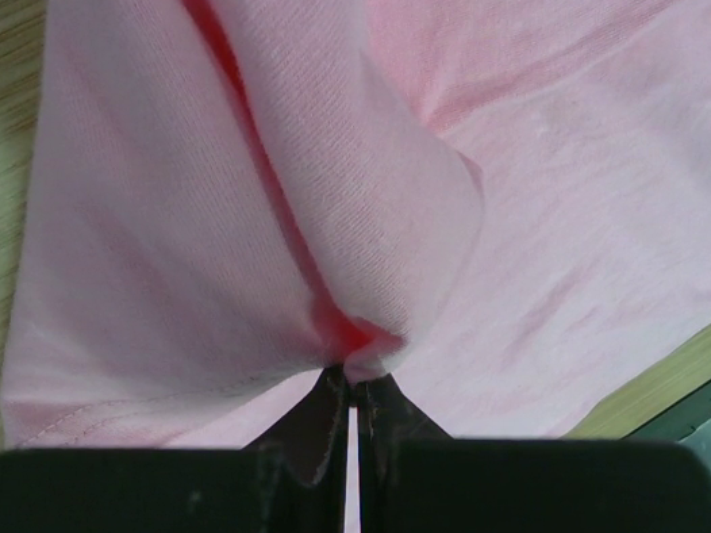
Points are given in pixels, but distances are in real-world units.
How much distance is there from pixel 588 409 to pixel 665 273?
0.120 metres

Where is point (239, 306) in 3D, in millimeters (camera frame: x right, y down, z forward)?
(-28, 10, 131)

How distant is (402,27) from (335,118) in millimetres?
30

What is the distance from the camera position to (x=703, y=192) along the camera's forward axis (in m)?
0.226

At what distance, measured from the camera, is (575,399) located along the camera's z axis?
0.319 meters

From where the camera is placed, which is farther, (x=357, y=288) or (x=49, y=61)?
(x=357, y=288)

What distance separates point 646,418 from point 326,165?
444mm

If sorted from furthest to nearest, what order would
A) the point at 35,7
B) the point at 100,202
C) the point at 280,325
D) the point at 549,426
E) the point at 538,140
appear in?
the point at 549,426 → the point at 538,140 → the point at 280,325 → the point at 100,202 → the point at 35,7

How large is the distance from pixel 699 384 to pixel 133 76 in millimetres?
511

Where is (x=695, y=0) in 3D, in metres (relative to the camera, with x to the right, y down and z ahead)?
(0.099, -0.077, 0.154)

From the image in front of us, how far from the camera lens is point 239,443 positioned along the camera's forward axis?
188mm

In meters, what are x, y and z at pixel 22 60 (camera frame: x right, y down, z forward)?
(-0.057, -0.035, 0.093)

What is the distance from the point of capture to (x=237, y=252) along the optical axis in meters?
0.121

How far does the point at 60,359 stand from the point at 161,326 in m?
0.026

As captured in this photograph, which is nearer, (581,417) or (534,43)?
(534,43)

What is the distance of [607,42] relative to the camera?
14.9 centimetres

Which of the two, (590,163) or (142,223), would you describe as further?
(590,163)

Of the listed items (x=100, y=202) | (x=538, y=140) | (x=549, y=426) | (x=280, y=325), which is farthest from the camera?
(x=549, y=426)

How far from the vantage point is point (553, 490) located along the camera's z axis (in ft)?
0.103

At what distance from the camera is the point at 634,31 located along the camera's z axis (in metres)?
0.151

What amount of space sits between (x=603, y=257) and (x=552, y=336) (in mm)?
47

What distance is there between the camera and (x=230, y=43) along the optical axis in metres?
0.096

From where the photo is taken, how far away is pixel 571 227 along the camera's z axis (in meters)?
0.200
